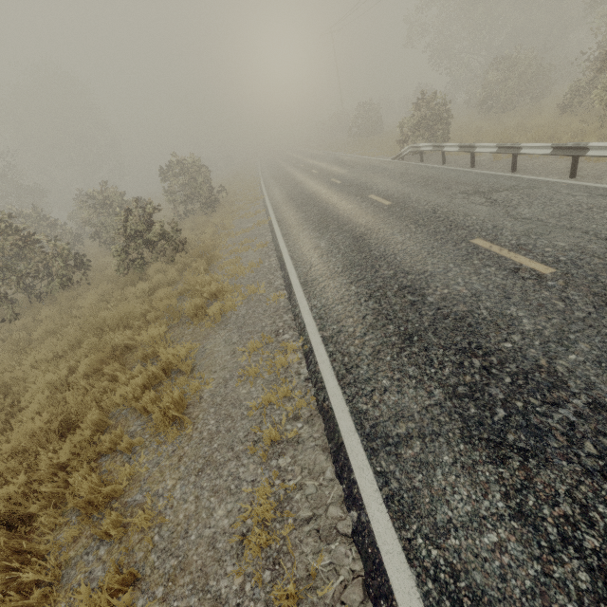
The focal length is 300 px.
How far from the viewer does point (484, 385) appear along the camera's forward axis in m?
3.26

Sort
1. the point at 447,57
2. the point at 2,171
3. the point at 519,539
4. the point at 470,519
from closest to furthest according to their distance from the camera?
the point at 519,539, the point at 470,519, the point at 2,171, the point at 447,57

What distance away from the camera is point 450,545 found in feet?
7.43

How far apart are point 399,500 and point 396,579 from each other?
1.77ft

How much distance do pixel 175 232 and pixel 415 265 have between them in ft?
28.6

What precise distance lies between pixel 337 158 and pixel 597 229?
2097cm

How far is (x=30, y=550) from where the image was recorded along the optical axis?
323 cm

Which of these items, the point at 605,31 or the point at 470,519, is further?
the point at 605,31

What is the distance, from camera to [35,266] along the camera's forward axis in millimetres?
10344

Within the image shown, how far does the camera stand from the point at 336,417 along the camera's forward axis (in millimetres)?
3549

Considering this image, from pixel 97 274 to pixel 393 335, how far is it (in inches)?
460

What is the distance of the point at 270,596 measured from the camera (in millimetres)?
2449

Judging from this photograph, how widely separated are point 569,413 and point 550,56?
109 ft

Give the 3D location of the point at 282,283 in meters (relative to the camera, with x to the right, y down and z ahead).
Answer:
(-0.52, -0.50, 7.38)

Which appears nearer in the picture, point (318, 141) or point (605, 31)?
point (605, 31)

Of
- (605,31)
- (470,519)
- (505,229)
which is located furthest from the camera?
(605,31)

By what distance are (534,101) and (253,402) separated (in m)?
26.3

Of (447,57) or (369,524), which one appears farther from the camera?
(447,57)

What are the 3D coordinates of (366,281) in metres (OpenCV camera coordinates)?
(1.23, -0.43, 5.91)

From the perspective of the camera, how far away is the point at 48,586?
118 inches

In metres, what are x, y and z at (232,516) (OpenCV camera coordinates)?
(-0.71, 2.15, 3.06)
